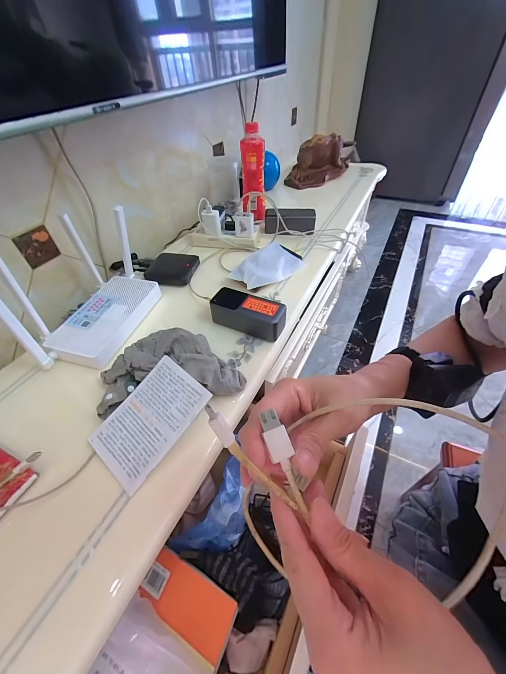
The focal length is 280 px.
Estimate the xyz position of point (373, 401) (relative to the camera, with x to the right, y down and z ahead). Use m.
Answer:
(0.078, 0.042, 0.184)

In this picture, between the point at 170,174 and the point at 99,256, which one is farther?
the point at 170,174

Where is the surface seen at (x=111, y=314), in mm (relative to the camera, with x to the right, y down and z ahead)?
(-256, -41, 512)

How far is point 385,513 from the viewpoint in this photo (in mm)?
728

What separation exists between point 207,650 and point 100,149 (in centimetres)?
80.5

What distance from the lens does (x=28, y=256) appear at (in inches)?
20.09

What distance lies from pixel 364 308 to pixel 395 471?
74.3 cm

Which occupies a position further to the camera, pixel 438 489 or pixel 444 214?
pixel 444 214

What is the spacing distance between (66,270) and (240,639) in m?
0.664

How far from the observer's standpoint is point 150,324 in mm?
564

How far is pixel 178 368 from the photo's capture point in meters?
0.399

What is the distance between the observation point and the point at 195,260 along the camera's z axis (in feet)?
2.177

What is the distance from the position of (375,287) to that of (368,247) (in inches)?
15.94

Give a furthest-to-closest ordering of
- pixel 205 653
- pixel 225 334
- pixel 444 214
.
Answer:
pixel 444 214 → pixel 225 334 → pixel 205 653

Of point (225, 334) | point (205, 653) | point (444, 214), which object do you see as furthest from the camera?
point (444, 214)

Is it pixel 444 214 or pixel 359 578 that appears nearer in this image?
pixel 359 578

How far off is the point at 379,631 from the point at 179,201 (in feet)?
2.956

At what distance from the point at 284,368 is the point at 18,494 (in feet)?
1.352

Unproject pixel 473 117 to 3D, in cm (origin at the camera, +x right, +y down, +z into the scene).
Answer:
(145.0, -144.5, 186.0)

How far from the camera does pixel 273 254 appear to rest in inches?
25.72

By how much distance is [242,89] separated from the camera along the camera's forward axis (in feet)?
2.781

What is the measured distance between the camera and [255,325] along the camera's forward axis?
486mm

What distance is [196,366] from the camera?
403 millimetres
